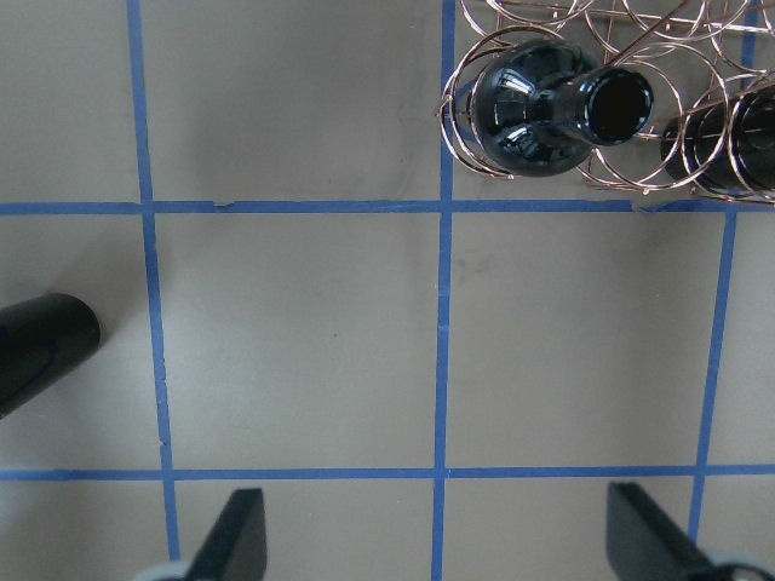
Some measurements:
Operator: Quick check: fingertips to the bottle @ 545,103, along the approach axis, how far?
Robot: Something like 10.7 cm.
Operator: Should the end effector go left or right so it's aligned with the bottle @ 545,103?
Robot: I'm going with right.
